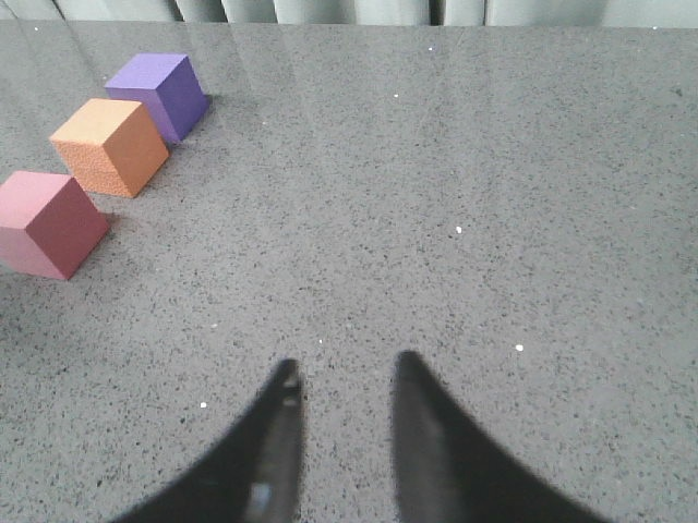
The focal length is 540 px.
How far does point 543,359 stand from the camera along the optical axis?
0.32m

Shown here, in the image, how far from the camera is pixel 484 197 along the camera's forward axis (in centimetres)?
41.2

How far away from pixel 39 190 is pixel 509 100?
39.8cm

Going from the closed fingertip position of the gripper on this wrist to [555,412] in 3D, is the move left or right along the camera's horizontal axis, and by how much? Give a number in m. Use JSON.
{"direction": "right", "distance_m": 0.111}

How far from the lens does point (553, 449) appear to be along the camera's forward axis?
281mm

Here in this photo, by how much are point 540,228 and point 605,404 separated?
134 millimetres

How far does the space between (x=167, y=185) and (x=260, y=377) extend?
230mm

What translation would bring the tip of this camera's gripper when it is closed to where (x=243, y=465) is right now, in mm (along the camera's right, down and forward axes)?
(-17, -3, -44)

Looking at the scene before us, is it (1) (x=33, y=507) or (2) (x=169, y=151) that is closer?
(1) (x=33, y=507)

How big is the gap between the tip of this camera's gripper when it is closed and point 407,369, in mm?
17

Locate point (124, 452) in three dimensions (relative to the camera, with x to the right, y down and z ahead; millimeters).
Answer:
(-130, 120, 319)

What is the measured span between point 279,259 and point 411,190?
0.12m

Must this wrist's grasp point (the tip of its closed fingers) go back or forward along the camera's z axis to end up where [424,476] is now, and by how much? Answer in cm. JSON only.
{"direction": "back", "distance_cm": 3.0}

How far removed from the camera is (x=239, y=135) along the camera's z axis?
0.52 metres

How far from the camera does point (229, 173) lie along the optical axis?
484mm

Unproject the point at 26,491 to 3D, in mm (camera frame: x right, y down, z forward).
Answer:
(-184, 141, 313)

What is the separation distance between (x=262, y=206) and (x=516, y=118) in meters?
0.23

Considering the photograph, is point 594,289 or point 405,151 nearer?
point 594,289

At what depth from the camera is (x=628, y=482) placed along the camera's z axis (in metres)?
0.27

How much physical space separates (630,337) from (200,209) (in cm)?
33.3

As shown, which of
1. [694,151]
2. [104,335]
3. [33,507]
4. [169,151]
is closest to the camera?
[33,507]

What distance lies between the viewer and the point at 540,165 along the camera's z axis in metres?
0.43

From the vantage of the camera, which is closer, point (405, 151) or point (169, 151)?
point (405, 151)

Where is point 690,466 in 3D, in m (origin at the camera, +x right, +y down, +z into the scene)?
(0.169, 0.107, 0.264)

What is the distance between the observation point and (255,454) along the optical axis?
0.248ft

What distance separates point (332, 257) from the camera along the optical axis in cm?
39.6

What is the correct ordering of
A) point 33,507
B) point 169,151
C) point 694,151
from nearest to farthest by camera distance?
point 33,507 → point 694,151 → point 169,151
